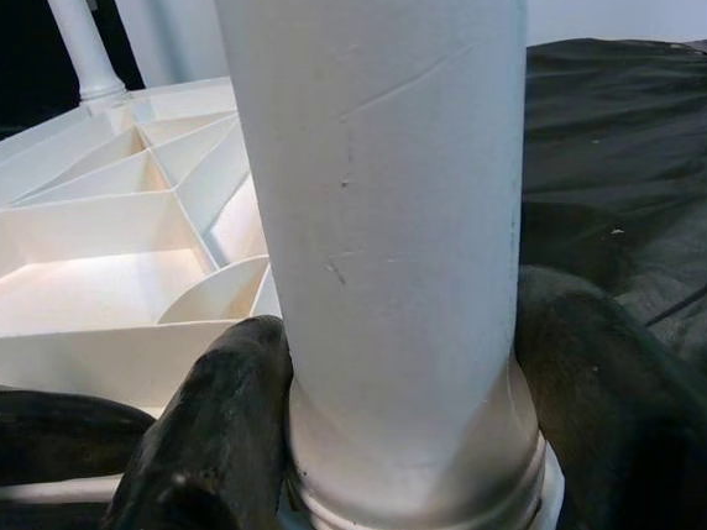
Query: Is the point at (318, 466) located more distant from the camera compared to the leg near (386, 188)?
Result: yes
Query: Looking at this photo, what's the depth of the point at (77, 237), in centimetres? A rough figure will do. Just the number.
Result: 30
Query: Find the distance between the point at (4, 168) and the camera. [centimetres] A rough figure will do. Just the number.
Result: 38
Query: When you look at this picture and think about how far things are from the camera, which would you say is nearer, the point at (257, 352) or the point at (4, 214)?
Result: point at (257, 352)
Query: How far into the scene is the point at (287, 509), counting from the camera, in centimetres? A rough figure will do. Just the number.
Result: 8
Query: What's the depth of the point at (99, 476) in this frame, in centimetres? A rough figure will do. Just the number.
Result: 12
